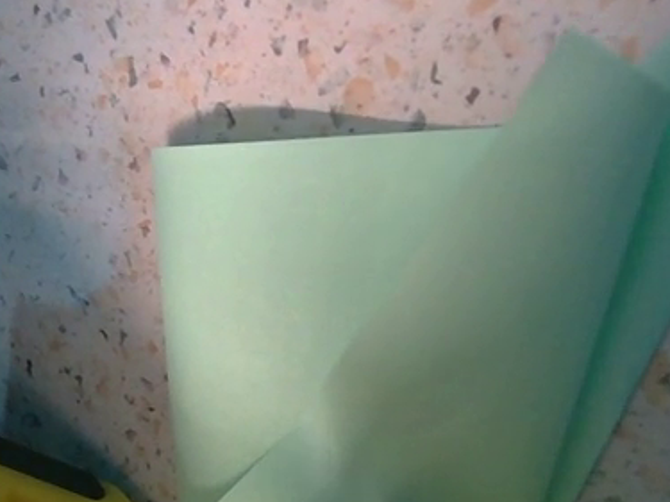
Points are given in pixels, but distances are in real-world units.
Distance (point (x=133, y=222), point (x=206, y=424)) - 3.6cm
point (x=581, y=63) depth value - 7.2cm
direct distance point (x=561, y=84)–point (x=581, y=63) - 0.3cm
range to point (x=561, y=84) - 7.3cm
